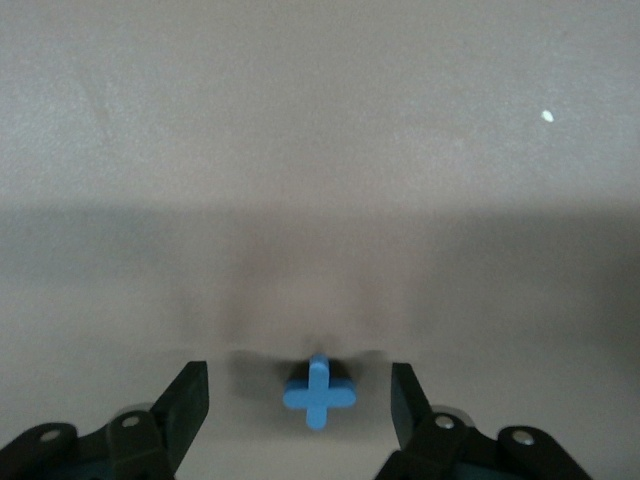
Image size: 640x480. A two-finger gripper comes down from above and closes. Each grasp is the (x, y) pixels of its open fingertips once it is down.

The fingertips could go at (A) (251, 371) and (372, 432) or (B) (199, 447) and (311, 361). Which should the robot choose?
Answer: A

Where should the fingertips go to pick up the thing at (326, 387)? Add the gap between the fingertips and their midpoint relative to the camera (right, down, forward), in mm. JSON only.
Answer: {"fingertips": [[251, 384], [381, 415]], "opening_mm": 58, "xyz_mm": [-3, 68, 167]}

